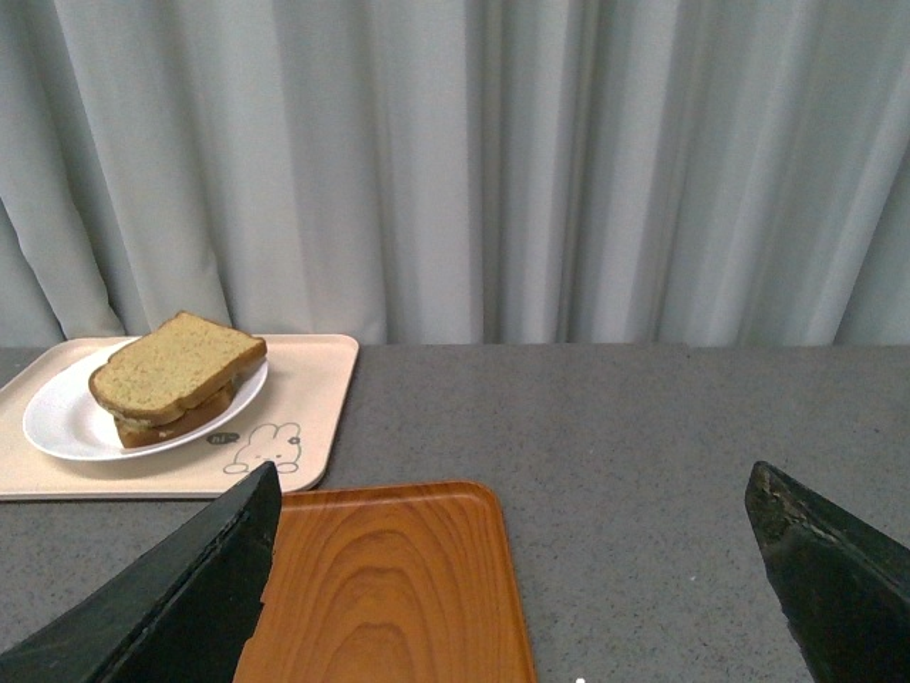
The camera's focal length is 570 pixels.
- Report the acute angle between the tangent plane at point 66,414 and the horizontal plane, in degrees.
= 14
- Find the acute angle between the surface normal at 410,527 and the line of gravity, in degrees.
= 1
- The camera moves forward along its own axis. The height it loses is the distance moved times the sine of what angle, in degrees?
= 29
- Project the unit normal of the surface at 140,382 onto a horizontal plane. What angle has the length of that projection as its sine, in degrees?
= 13
